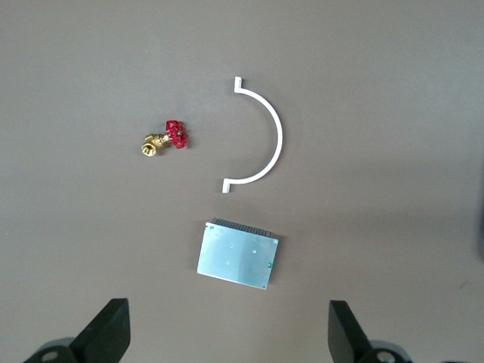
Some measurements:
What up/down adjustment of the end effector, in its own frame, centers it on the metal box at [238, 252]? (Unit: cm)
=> 8.4cm down
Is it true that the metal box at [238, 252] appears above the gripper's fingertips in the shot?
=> Yes
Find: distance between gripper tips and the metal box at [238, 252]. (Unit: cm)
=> Approximately 43.7cm
